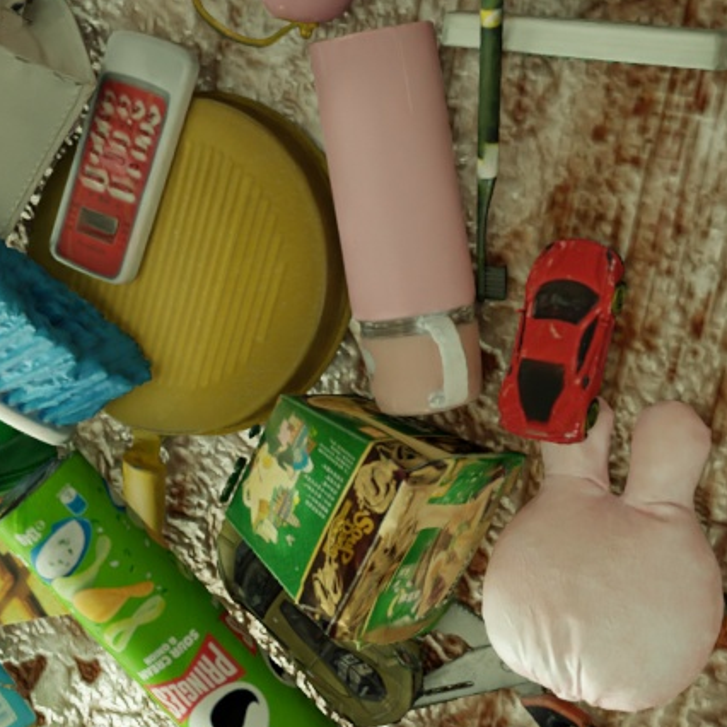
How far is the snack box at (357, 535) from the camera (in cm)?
84.2
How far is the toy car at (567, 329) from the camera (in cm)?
79.7
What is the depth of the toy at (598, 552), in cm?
79.7
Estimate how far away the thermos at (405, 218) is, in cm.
80.7
